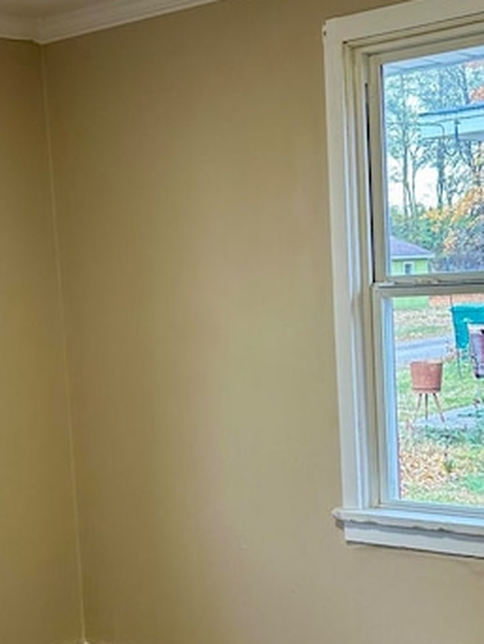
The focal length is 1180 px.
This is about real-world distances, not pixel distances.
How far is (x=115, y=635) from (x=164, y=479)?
0.68 metres

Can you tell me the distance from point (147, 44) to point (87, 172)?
1.68ft

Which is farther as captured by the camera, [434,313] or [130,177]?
[130,177]

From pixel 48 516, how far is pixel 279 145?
5.37 ft

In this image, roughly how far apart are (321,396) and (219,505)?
1.94ft

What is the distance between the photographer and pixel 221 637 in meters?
4.01

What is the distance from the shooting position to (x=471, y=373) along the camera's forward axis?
3404 mm

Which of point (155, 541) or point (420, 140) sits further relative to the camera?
point (155, 541)

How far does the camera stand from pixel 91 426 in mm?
4365

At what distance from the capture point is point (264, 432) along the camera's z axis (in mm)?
3834

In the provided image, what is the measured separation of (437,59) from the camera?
3.44 meters

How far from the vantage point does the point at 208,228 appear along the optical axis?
393cm

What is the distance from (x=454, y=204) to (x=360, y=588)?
1.21m

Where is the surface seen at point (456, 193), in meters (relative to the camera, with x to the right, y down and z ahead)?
(0.62, -0.37, 3.41)

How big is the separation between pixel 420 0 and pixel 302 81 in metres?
0.46

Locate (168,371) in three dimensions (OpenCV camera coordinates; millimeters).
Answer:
(-253, 175, 4091)

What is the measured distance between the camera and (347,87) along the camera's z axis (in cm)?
356

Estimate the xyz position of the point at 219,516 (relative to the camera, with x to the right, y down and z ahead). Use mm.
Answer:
(-77, 665, 3983)

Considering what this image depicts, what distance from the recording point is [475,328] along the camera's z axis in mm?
3387

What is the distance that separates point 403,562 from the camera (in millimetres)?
3508

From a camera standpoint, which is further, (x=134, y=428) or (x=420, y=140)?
(x=134, y=428)
